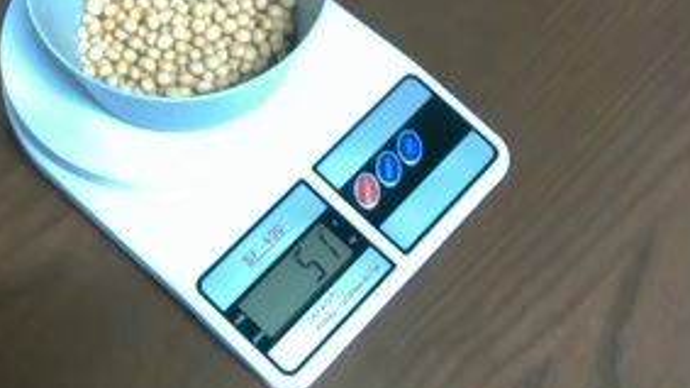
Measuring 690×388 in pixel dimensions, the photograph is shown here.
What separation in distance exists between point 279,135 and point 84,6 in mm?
101

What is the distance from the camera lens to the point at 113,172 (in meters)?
0.32

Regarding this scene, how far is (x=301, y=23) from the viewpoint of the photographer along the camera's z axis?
1.129 feet

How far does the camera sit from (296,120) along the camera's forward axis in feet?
1.17

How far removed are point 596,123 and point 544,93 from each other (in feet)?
0.09

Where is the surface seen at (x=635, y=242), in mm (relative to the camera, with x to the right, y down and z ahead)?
(128, 23, 381)

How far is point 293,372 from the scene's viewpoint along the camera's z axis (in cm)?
31.8

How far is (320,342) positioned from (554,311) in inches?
4.22

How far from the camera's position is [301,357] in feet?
1.05

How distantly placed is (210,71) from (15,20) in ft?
0.31

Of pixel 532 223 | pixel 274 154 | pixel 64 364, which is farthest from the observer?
pixel 532 223

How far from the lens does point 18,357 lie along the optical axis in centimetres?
31.9

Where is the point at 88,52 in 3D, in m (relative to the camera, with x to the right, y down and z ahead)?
(-0.108, -0.060, 0.330)

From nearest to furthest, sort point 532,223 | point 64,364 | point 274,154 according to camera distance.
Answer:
point 64,364
point 274,154
point 532,223

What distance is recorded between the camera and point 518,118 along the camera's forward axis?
401mm

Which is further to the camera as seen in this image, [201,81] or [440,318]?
[440,318]

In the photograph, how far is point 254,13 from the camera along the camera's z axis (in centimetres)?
35.0

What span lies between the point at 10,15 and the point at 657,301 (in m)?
0.31

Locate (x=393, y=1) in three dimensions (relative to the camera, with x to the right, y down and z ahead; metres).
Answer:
(0.023, -0.096, 0.422)

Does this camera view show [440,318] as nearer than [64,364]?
No

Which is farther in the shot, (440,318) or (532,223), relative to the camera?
(532,223)

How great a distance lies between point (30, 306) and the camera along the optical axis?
0.33 metres

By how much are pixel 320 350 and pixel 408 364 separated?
42 millimetres
